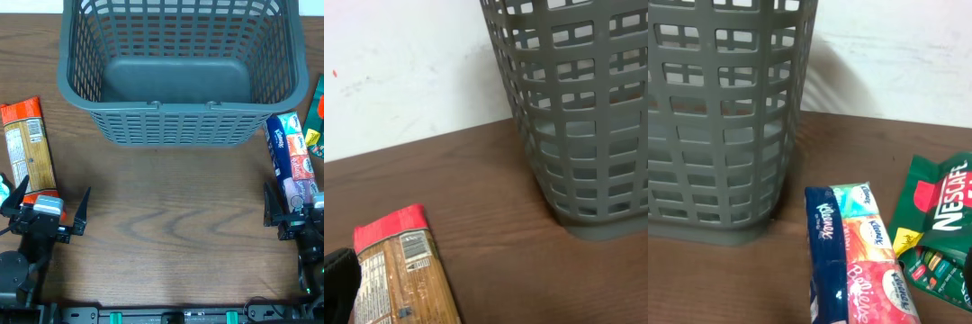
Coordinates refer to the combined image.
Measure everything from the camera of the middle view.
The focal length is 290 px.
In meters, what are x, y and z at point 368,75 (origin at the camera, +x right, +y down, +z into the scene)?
(-0.223, -0.163, 0.562)

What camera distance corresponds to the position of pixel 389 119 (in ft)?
1.991

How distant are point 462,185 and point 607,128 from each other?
27.3 cm

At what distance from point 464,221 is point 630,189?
20.4 centimetres

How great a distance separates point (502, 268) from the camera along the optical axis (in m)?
0.302

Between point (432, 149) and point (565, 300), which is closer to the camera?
point (565, 300)

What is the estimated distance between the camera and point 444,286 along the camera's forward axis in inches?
10.60

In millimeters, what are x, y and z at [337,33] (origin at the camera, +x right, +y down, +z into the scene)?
(-260, -226, 522)

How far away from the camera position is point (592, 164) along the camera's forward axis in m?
0.235

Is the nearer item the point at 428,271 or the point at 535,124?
the point at 535,124

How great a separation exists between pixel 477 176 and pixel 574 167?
23.7cm

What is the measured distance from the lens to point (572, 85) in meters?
0.196

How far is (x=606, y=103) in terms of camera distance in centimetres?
20.5

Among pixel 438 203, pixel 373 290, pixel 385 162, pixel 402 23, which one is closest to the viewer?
pixel 373 290

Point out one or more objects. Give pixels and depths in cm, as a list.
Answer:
- orange pasta packet (402, 275): 27.8 cm

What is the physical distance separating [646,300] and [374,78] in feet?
1.807

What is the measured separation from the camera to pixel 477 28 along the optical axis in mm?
537

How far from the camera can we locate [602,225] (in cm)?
28.9
